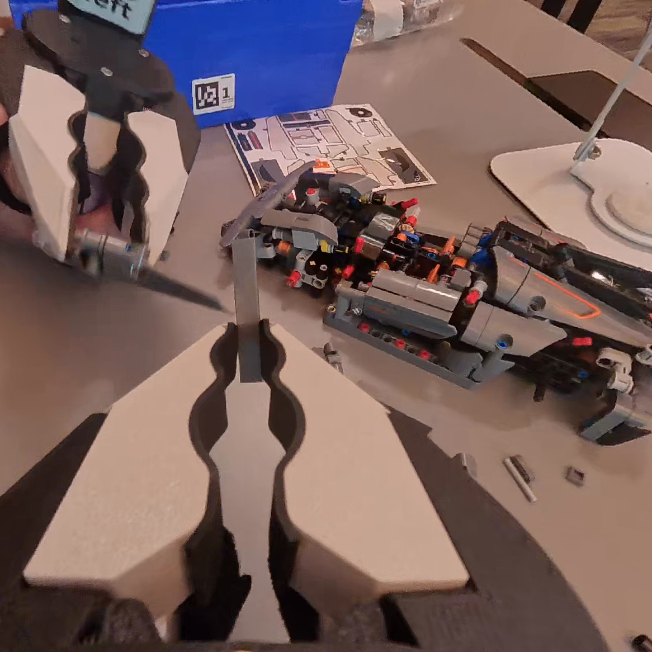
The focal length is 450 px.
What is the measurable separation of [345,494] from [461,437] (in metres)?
0.207

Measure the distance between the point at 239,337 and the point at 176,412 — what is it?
5.9 centimetres

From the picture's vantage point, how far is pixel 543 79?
0.605 m

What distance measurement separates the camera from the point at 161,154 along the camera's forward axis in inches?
8.05

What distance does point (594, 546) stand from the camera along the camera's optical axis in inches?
9.44

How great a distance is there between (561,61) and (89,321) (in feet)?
2.126

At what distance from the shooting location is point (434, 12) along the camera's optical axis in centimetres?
62.9

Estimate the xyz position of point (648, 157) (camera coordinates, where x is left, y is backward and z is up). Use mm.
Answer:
(-290, -500, 150)

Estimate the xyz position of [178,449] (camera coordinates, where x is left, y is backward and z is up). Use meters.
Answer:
(0.028, -0.079, -0.023)

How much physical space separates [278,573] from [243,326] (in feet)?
0.384

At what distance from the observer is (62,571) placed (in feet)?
0.181

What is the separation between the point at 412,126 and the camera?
496mm

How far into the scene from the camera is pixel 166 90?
0.765 ft

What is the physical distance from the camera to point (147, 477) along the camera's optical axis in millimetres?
72

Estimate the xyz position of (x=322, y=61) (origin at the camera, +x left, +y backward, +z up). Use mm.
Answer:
(11, -453, 243)

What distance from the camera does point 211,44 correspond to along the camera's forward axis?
38.6cm
